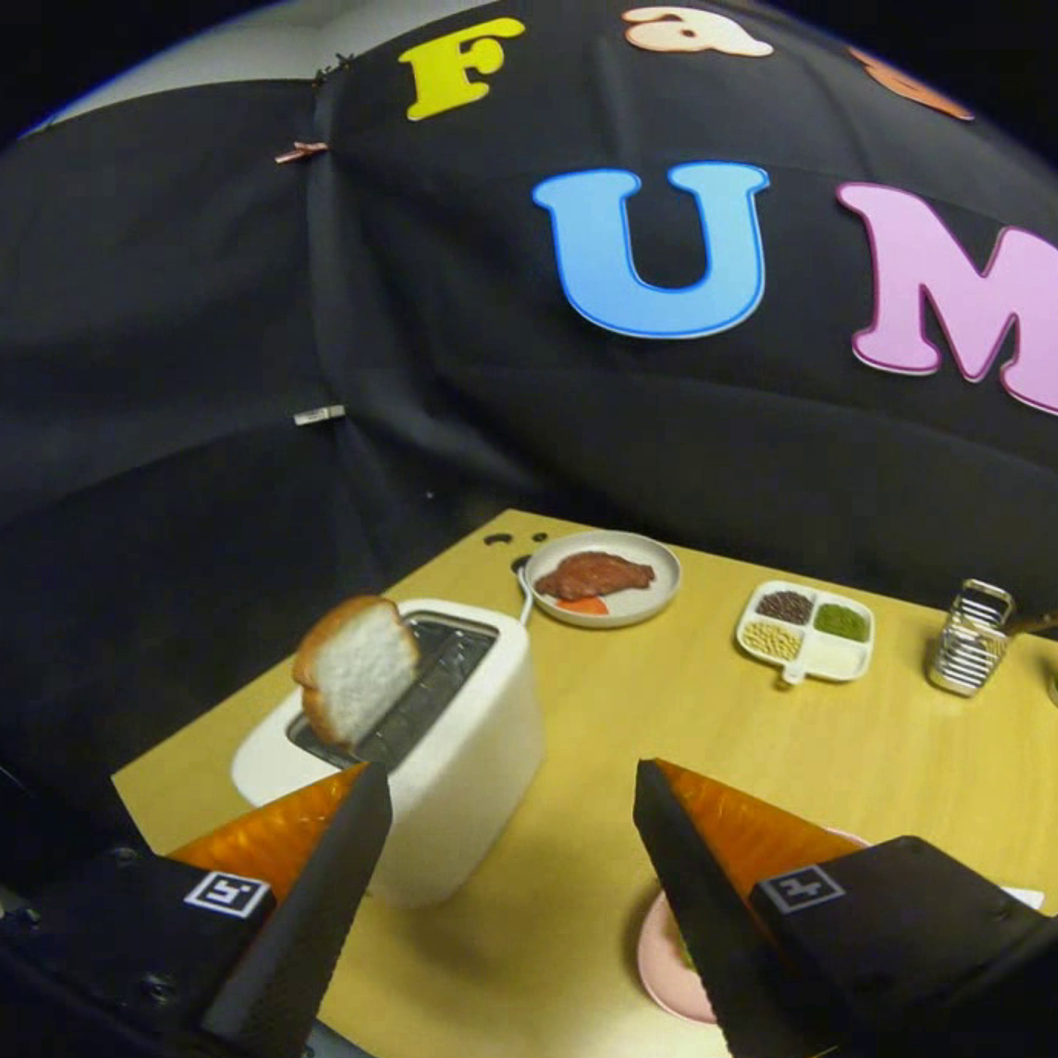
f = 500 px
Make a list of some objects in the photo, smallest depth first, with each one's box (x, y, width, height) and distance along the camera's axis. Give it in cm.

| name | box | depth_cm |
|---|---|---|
| white toaster | [232, 599, 312, 309] | 25.8 |
| bread slice | [292, 596, 127, 153] | 25.8 |
| white divided tray | [734, 580, 141, 105] | 46.4 |
| blue letter U | [533, 161, 236, 178] | 60.0 |
| white plate | [522, 530, 158, 98] | 60.5 |
| brown cooked meat | [534, 551, 122, 51] | 64.9 |

